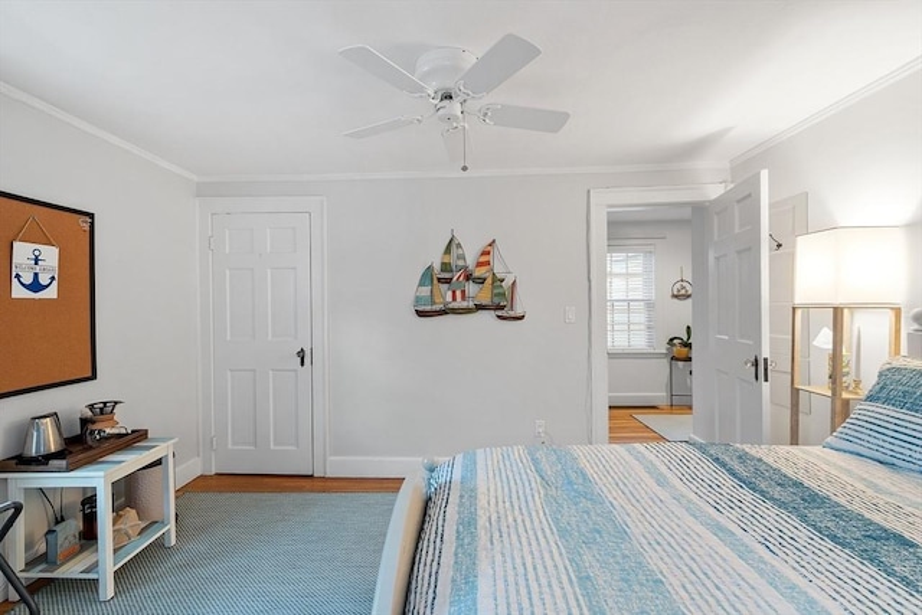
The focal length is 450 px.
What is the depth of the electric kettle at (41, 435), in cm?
199.2
